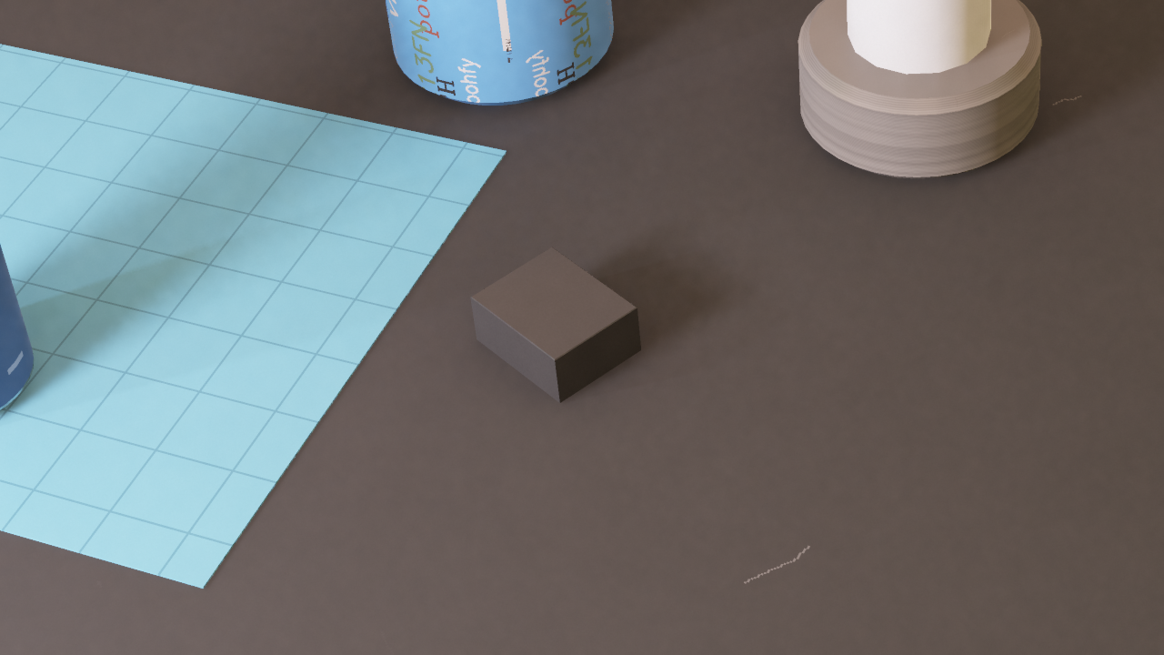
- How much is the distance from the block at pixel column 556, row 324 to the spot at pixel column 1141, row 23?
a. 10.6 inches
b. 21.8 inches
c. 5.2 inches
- a. 10.6 inches
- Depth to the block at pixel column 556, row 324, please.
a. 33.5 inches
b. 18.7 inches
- a. 33.5 inches
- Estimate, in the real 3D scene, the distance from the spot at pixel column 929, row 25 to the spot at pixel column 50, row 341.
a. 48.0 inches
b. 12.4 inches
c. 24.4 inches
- b. 12.4 inches
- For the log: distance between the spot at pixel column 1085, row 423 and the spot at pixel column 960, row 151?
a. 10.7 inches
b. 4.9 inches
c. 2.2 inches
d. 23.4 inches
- b. 4.9 inches
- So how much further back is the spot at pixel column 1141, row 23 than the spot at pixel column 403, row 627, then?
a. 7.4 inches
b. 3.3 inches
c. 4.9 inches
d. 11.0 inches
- a. 7.4 inches
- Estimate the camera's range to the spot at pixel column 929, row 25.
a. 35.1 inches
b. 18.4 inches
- a. 35.1 inches
